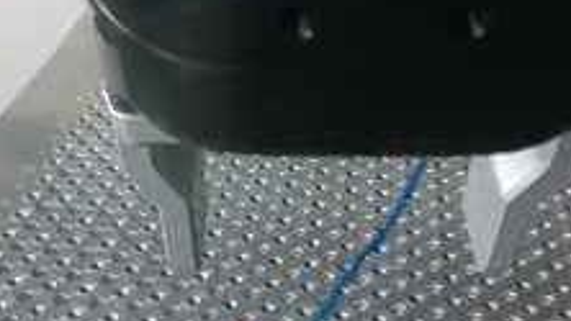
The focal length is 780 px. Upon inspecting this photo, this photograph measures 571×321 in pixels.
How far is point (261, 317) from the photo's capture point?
1.342 feet

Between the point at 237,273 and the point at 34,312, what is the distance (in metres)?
0.111

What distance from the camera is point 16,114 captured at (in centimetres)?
58.5

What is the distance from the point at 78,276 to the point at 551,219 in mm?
290

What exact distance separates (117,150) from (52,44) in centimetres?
112.3

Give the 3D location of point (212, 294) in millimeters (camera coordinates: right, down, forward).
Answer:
(-41, 74, 427)

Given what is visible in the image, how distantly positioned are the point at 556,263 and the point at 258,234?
0.176 metres

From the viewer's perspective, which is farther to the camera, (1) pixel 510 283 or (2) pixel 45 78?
(2) pixel 45 78

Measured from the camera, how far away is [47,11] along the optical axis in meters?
1.547

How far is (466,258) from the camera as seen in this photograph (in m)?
0.456

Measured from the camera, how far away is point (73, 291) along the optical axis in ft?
1.383

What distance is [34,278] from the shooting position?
1.407 ft

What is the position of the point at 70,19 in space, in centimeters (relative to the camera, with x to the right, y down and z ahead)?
(-42.0, -27.5, 155.2)

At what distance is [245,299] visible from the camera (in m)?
0.420

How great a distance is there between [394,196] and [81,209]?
0.200 m

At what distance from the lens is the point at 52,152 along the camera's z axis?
0.540m

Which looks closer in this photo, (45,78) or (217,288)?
(217,288)

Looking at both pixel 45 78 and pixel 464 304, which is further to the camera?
pixel 45 78

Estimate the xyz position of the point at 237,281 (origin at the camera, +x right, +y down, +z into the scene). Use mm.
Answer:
(-27, 68, 437)

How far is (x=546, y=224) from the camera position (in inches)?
19.17

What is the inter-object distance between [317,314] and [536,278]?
0.429 ft
